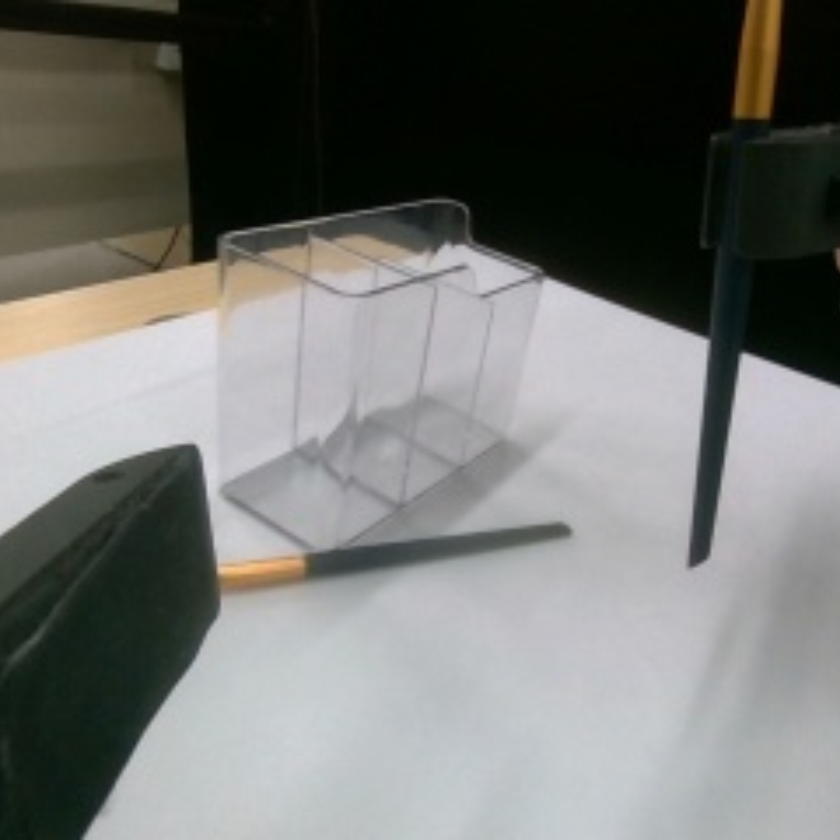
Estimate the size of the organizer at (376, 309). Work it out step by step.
Real span ≈ 12.1 cm
Edges: (381, 211), (381, 519)
Span in pixels = 519 - 211 = 308 px
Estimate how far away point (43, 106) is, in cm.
139.9
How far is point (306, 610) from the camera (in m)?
0.244
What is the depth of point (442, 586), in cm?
26.6
